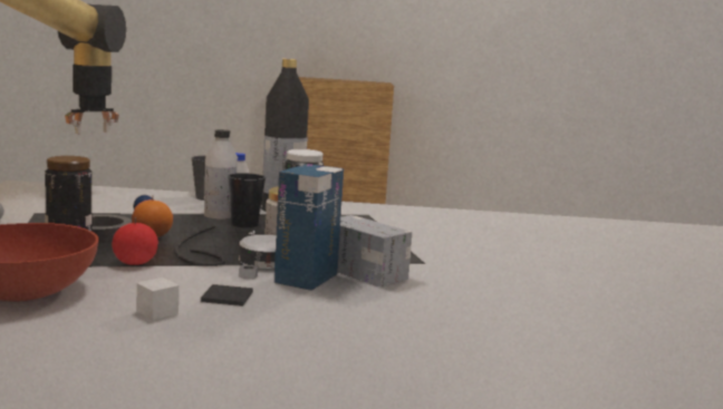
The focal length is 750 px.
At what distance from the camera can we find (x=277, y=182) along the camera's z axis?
1.499 meters

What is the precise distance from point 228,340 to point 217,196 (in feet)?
1.951

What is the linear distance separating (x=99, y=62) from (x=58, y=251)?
1.643 ft

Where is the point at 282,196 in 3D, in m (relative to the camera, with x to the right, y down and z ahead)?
(-0.112, -0.011, 1.054)

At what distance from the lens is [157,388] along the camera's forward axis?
2.428ft

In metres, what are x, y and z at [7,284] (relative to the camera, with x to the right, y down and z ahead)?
(-0.428, 0.097, 0.887)

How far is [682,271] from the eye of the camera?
130.4 cm

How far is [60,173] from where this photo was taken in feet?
3.683

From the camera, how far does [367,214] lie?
1.565m

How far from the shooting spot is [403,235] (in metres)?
1.112

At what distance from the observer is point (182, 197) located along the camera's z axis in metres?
1.601

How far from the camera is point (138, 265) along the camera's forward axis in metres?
1.114

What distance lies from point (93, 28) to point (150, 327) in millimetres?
713

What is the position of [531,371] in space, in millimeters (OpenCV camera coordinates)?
(189, 186, 850)

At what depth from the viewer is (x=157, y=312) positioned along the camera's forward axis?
0.915 metres
